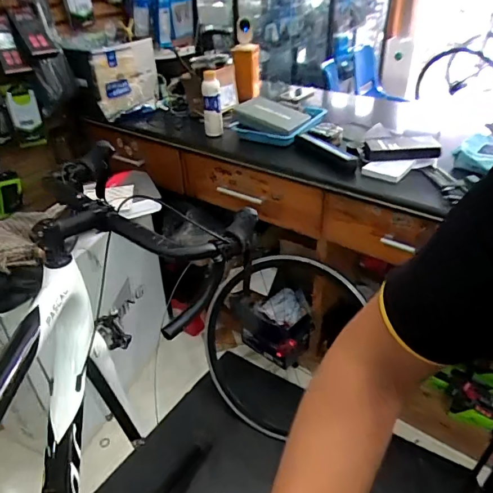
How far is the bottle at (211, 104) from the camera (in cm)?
144.5
